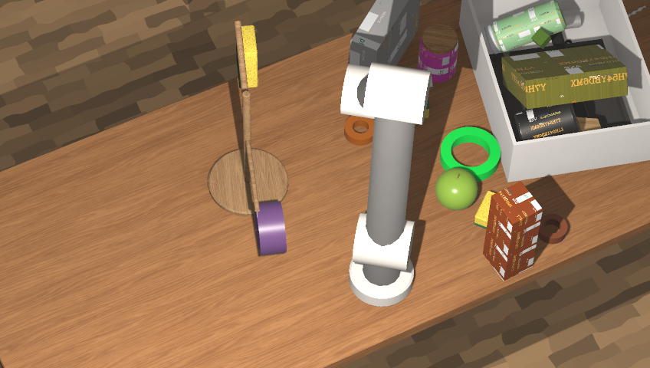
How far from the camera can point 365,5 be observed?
5.294 metres

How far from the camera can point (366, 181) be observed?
3.867 meters

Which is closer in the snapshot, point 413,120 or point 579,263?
point 413,120

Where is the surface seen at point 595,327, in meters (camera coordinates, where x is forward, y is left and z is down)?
(4.738, -0.637, 0.338)

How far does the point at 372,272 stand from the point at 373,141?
0.337 meters

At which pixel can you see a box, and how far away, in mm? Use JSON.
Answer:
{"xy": [564, 76], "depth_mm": 3782}

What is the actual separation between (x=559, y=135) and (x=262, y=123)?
586mm

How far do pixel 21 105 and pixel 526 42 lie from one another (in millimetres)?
1601

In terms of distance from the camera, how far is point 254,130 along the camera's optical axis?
3.932 m

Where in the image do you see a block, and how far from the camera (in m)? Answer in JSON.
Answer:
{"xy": [541, 38], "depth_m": 3.944}

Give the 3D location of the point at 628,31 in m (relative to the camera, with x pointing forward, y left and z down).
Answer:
(3.948, -0.594, -0.298)

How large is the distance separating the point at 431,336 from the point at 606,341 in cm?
40.9

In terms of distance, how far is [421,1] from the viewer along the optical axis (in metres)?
5.306

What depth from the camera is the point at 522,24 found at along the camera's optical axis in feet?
13.038

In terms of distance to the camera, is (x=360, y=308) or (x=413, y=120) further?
(x=360, y=308)

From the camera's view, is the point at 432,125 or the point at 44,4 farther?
the point at 44,4

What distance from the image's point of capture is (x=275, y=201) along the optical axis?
381.9cm

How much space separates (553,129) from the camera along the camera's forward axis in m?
3.813

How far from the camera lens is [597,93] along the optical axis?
149.84 inches
